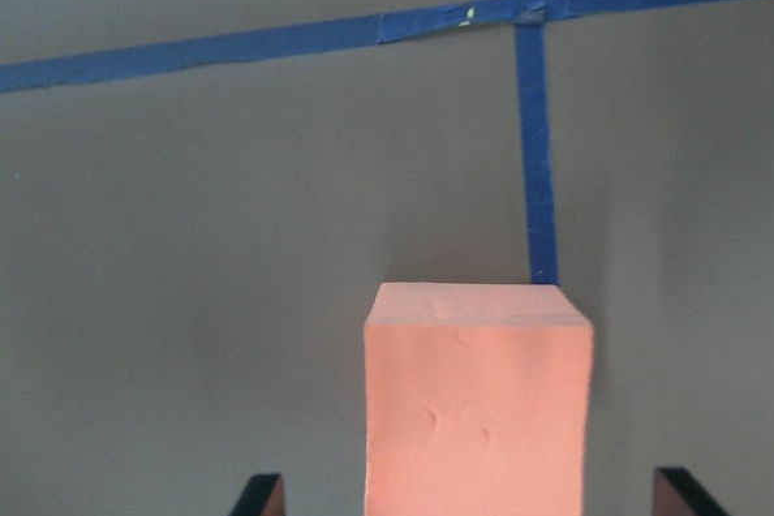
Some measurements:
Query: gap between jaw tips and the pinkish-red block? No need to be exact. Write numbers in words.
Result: Three centimetres.
